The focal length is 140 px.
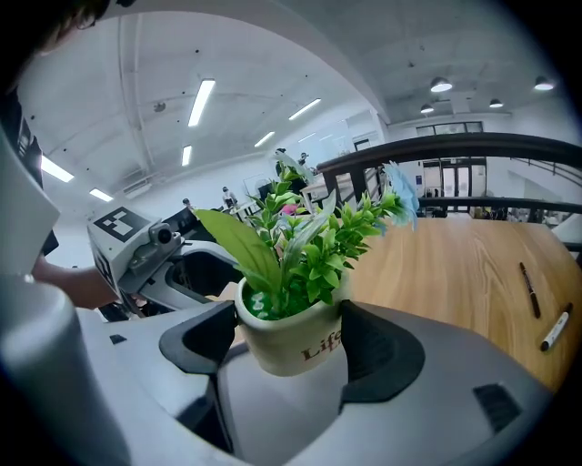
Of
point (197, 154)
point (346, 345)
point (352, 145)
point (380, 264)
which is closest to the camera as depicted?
point (346, 345)

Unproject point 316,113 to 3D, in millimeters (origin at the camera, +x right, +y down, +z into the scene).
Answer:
(1046, -4398, 3998)

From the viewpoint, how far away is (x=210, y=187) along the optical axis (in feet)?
16.45

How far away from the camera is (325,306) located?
0.10 m

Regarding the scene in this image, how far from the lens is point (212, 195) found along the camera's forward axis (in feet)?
16.68

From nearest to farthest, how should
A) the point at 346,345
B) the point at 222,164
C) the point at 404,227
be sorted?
the point at 346,345 < the point at 404,227 < the point at 222,164

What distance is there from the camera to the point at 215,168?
5045mm

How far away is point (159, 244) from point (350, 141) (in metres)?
5.47

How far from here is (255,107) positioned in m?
3.53

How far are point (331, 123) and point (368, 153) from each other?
16.912 ft

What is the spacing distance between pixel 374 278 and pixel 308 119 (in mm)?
6010

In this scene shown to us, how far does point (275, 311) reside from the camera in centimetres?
10.2

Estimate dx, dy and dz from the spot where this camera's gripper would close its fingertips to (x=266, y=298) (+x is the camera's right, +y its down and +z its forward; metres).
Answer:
(-0.011, 0.001, 0.001)

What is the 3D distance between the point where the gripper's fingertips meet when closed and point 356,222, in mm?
96

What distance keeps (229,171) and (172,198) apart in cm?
260.1

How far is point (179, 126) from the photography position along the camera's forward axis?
8.593 ft

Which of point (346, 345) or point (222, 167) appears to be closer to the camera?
point (346, 345)

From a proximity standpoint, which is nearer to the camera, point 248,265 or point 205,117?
point 248,265

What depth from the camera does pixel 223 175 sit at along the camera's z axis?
208.55 inches

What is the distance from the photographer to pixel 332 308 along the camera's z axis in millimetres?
98

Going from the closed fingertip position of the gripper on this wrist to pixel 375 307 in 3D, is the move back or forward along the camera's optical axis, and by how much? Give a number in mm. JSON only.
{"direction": "back", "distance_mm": 24}

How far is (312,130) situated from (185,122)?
4248mm

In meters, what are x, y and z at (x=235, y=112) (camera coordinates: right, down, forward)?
(-1.636, -3.840, 3.339)

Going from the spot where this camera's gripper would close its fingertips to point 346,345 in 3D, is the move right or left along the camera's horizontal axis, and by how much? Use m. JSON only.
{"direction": "right", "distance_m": 0.054}

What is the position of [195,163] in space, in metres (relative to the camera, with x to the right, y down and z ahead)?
(-3.680, -2.820, 4.499)

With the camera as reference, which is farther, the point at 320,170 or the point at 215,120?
the point at 215,120

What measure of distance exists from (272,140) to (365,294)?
22.641 ft
